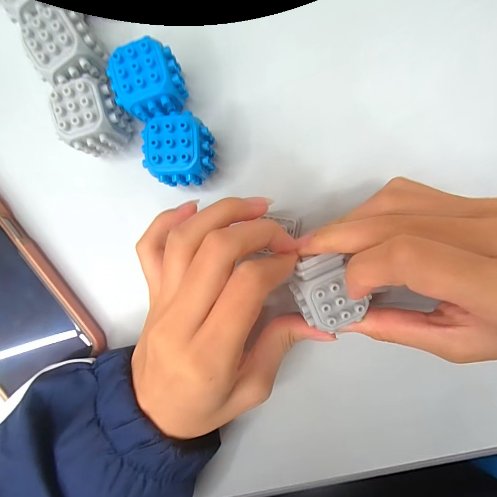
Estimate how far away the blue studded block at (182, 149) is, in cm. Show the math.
Edges: (185, 111), (185, 186)
Real size ≈ 4.4 cm
Apparent size = 186 − 111 = 75 px
Focal length ≈ 290 px
Depth = focal length × real size / apparent size = 290 × 4.4 / 75 = 17.0 cm
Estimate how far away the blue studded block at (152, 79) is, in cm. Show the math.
Edges: (140, 38), (166, 114)
Real size ≈ 4.7 cm
Apparent size = √((166 − 140)² + (114 − 38)²) = 80 px
Depth = focal length × real size / apparent size = 290 × 4.7 / 80 = 17.0 cm
